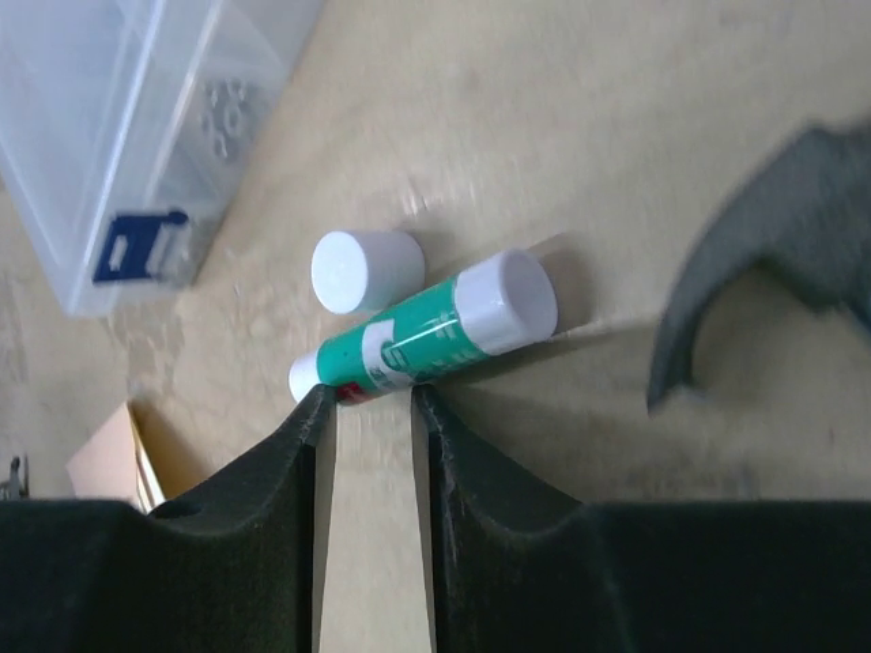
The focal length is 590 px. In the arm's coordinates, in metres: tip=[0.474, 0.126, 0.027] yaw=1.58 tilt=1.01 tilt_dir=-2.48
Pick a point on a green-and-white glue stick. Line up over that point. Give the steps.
Green-and-white glue stick: at (483, 313)
Going straight down, the gripper lands at: (412, 429)
Error right in the image ~ 0.037 m
Error up in the image ~ 0.033 m
Image right, in the arm's axes = (cos(yaw), sin(yaw)) = (cos(1.58), sin(1.58)) = (-0.009, 1.000)
Image up, in the arm's axes = (-sin(yaw), cos(yaw)) = (-1.000, -0.009)
Move = error right * image right + error up * image up = 0.037 * (-0.009, 1.000) + 0.033 * (-1.000, -0.009) = (-0.033, 0.037) m
New position = tip + move = (0.474, 0.126) + (-0.033, 0.037) = (0.441, 0.163) m
Distance to move = sqrt((-0.033)**2 + 0.037**2) = 0.050 m
Already lined up (within 0.02 m)? 0.050 >= 0.02, so no
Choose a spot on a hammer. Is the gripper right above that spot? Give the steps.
Hammer: at (817, 223)
Going straight down, the gripper lands at: (412, 429)
Error right in the image ~ 0.089 m
Error up in the image ~ 0.046 m
Image right, in the arm's axes = (cos(yaw), sin(yaw)) = (cos(1.58), sin(1.58)) = (-0.009, 1.000)
Image up, in the arm's axes = (-sin(yaw), cos(yaw)) = (-1.000, -0.009)
Move = error right * image right + error up * image up = 0.089 * (-0.009, 1.000) + 0.046 * (-1.000, -0.009) = (-0.047, 0.089) m
New position = tip + move = (0.474, 0.126) + (-0.047, 0.089) = (0.427, 0.215) m
Distance to move = sqrt((-0.047)**2 + 0.089**2) = 0.101 m
Lined up (within 0.02 m)? 0.101 >= 0.02, so no
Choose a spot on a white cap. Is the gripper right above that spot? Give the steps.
White cap: at (368, 264)
Going straight down, the gripper lands at: (412, 429)
Error right in the image ~ 0.005 m (as if seen from straight overhead; perspective puts the point's pixel left of the landing spot)
Error up in the image ~ 0.043 m
Image right, in the arm's axes = (cos(yaw), sin(yaw)) = (cos(1.58), sin(1.58)) = (-0.009, 1.000)
Image up, in the arm's axes = (-sin(yaw), cos(yaw)) = (-1.000, -0.009)
Move = error right * image right + error up * image up = 0.005 * (-0.009, 1.000) + 0.043 * (-1.000, -0.009) = (-0.043, 0.005) m
New position = tip + move = (0.474, 0.126) + (-0.043, 0.005) = (0.431, 0.131) m
Distance to move = sqrt((-0.043)**2 + 0.005**2) = 0.043 m
Lined up (within 0.02 m)? 0.043 >= 0.02, so no
